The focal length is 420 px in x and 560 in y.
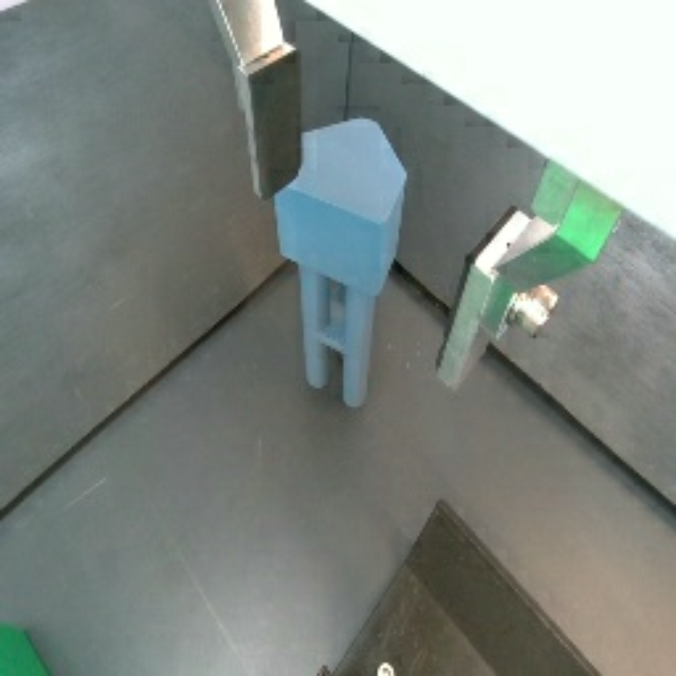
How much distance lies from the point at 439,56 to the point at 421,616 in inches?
9.48

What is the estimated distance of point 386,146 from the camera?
0.721 feet

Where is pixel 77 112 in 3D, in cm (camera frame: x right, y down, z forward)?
(-17.9, -12.2, 29.1)

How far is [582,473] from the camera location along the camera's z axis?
29.4cm

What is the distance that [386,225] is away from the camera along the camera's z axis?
19.7 centimetres

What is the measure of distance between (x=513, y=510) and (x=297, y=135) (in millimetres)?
237

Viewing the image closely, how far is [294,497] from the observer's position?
289mm

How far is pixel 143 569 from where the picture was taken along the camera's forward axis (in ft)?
0.88

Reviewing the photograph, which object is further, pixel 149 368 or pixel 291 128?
pixel 149 368

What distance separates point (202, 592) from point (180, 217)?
209 mm

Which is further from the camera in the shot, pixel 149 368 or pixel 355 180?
pixel 149 368

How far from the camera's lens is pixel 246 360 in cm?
34.1

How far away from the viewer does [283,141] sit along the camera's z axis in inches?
6.20

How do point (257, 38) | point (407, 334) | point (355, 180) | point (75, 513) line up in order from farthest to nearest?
point (407, 334) → point (75, 513) → point (355, 180) → point (257, 38)

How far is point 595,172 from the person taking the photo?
0.07 metres

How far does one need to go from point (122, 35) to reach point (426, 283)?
0.28 metres

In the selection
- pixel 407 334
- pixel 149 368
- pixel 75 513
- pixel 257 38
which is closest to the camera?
pixel 257 38

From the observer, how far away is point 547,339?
31.1 centimetres

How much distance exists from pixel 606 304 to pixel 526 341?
5.6cm

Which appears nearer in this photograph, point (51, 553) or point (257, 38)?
point (257, 38)

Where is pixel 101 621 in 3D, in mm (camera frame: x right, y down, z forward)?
(-142, 131, 254)

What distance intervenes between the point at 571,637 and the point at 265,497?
0.665 feet

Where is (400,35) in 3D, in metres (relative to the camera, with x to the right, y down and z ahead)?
(0.013, -0.044, 0.078)
